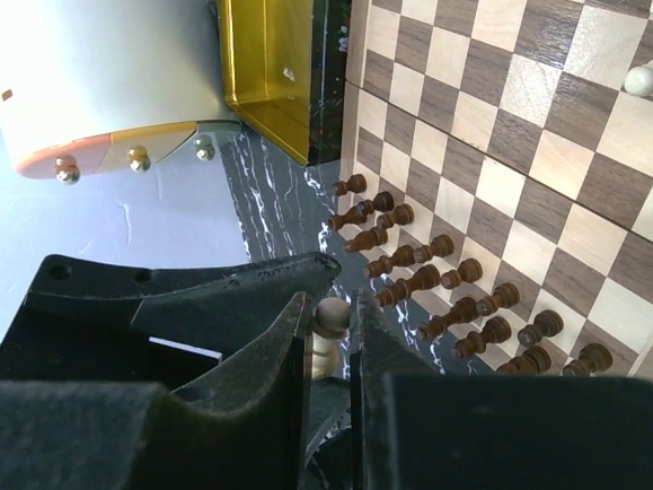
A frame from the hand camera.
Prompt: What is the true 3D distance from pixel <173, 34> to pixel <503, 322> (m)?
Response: 0.409

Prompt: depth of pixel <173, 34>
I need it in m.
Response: 0.487

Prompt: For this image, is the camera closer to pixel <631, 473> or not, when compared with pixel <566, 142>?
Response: yes

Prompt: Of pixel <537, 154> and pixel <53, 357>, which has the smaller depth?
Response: pixel <53, 357>

